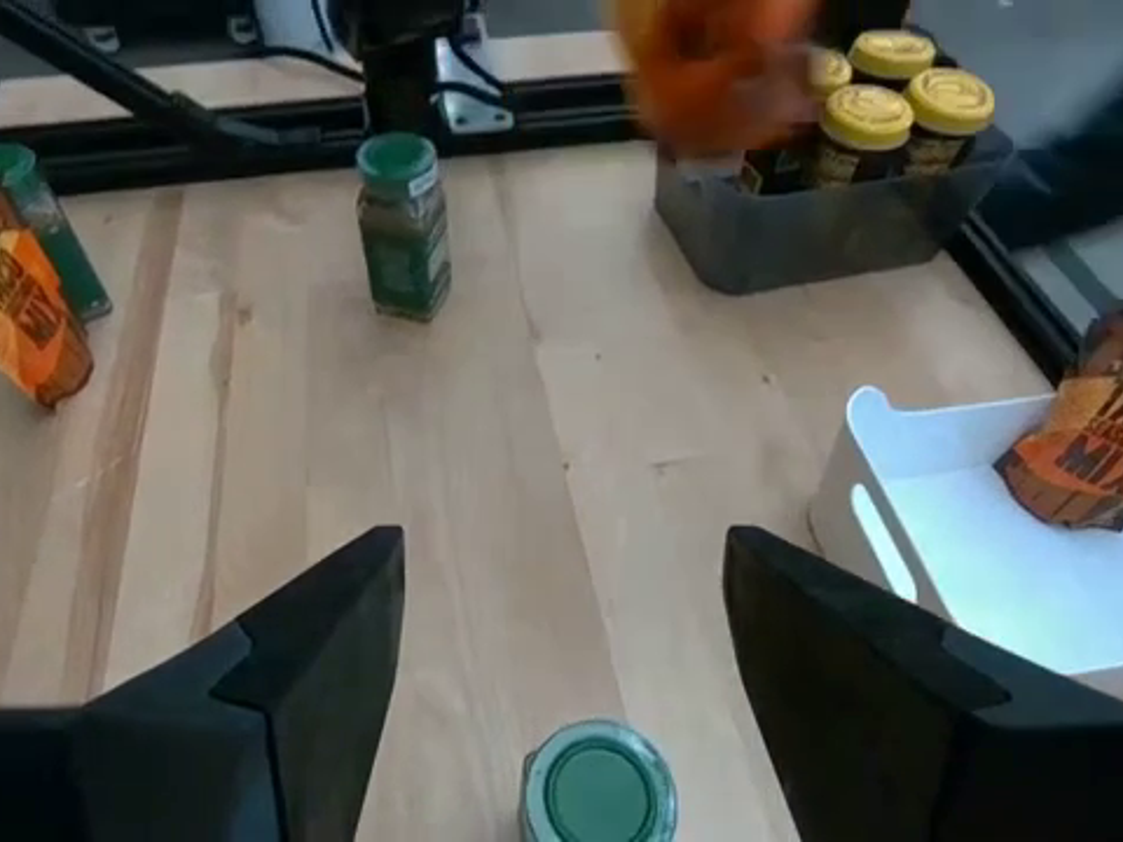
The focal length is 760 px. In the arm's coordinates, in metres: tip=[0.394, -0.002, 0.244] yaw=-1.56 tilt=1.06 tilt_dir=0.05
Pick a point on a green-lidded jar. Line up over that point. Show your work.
Green-lidded jar: pixel (600, 787)
Going straight down, the gripper lands at: (561, 805)
Error right in the picture ≈ 0.011 m
Error up in the picture ≈ 0.005 m
Picture right, in the arm's axes = (cos(yaw), sin(yaw)) = (cos(-1.56), sin(-1.56)) = (0.011, -1.000)
Picture up, in the arm's axes = (-sin(yaw), cos(yaw)) = (1.000, 0.011)
Move = error right * picture right + error up * picture up = 0.011 * (0.011, -1.000) + 0.005 * (1.000, 0.011) = (0.005, -0.011) m
Target = tip + move = (0.394, -0.002) + (0.005, -0.011) = (0.399, -0.013) m
Distance to move = sqrt(0.005^2 + (-0.011)^2) = 0.012 m
Lined up before the move (within 0.02 m)? 0.012 < 0.02, so yes
